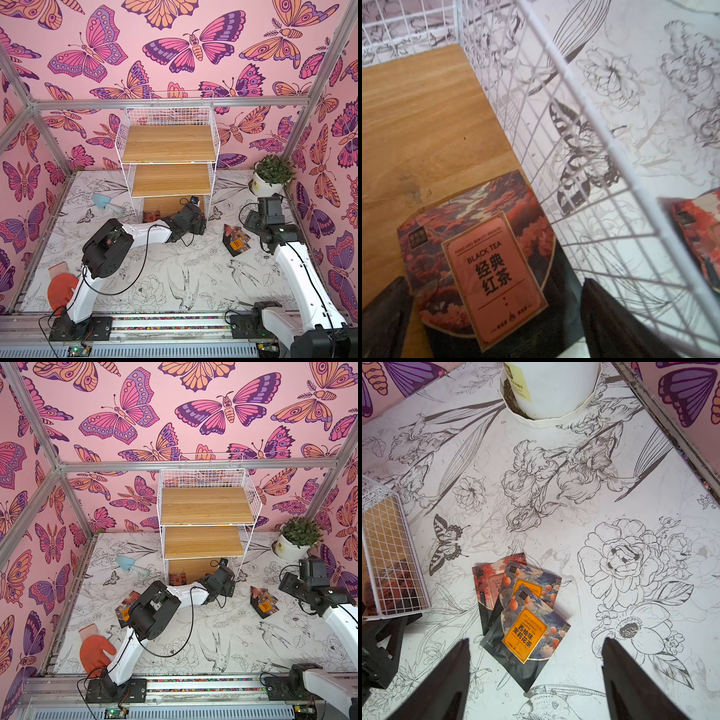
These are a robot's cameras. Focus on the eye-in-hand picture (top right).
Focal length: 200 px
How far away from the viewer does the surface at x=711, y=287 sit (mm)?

Close to 155 millimeters.

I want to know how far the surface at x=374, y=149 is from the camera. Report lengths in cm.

The depth is 10.5 centimeters.

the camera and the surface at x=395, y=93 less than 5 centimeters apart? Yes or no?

no

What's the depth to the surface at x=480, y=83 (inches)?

About 6.0 inches from the camera.

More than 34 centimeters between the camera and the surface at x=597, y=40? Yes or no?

no

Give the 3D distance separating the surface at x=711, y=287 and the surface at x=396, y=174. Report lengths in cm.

roughly 20.8 centimeters

